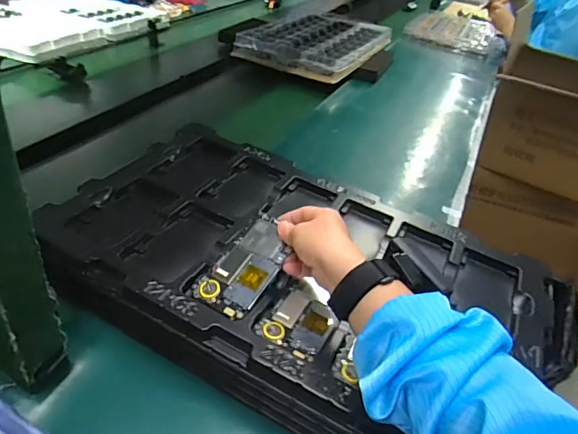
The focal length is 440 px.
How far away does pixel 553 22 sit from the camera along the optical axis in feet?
4.578

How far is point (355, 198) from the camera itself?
0.635m

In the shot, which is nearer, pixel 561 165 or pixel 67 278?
pixel 67 278

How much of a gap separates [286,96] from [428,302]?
0.830m

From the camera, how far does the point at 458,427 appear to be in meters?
0.293

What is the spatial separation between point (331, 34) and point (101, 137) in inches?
31.91

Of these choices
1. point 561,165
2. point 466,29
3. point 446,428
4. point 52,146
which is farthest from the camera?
point 466,29

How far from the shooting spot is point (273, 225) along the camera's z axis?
0.504 metres

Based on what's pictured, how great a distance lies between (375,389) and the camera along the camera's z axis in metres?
0.328

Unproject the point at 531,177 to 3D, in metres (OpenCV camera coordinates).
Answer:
(0.747, -0.121, 1.392)

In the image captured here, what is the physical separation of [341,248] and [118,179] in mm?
330

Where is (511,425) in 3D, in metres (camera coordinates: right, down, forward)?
(0.132, 0.124, 0.270)

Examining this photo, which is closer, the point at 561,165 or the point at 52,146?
the point at 52,146

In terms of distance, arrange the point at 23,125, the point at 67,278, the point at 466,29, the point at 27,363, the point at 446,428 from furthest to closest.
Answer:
the point at 466,29 > the point at 23,125 > the point at 67,278 > the point at 27,363 > the point at 446,428

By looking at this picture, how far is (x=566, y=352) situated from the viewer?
2.679 ft

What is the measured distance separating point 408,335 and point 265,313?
0.560ft

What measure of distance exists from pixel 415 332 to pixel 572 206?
4.374 feet

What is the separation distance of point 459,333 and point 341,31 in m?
1.258

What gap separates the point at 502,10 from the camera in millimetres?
1543

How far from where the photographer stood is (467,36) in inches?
65.11

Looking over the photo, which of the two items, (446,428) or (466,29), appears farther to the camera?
(466,29)

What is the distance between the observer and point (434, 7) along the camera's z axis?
1.925 m

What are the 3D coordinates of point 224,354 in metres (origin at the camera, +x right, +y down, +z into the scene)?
(-0.061, 0.131, 0.422)
